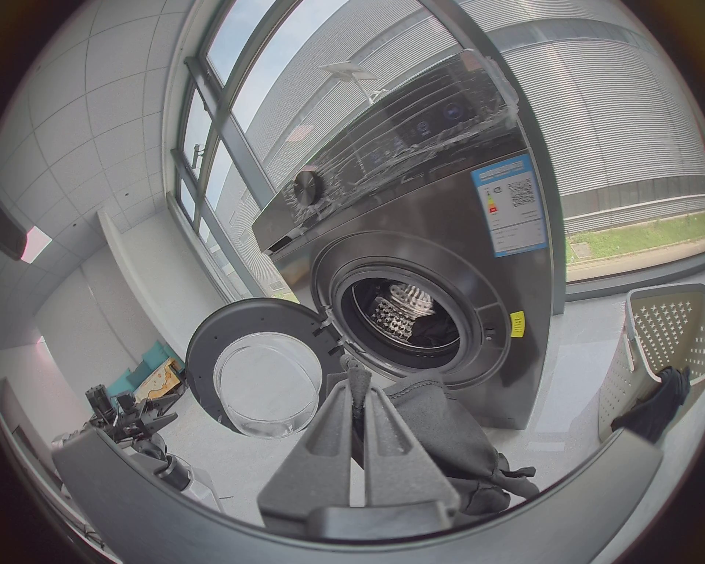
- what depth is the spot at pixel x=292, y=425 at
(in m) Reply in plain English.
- In camera coordinates, the spot at pixel x=292, y=425 has a depth of 0.474 m.
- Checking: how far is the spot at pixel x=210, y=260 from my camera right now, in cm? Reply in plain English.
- The spot at pixel x=210, y=260 lies at roughly 274.1 cm from the camera.
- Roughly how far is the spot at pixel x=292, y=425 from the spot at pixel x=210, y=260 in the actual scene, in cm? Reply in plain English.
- The distance of the spot at pixel x=292, y=425 from the spot at pixel x=210, y=260 is about 327.5 cm.
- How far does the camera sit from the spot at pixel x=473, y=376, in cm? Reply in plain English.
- From where the picture was taken, the spot at pixel x=473, y=376 is about 35.1 cm away.
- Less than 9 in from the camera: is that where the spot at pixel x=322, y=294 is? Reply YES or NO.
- NO
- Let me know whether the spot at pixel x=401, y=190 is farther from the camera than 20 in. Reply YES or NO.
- NO
